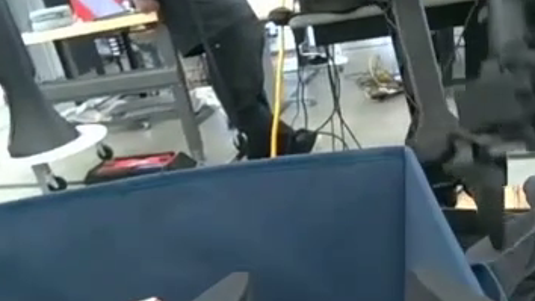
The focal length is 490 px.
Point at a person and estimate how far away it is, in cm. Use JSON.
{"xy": [195, 24], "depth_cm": 225.3}
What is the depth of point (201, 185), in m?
0.387
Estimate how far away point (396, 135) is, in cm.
287.1
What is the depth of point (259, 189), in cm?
38.0
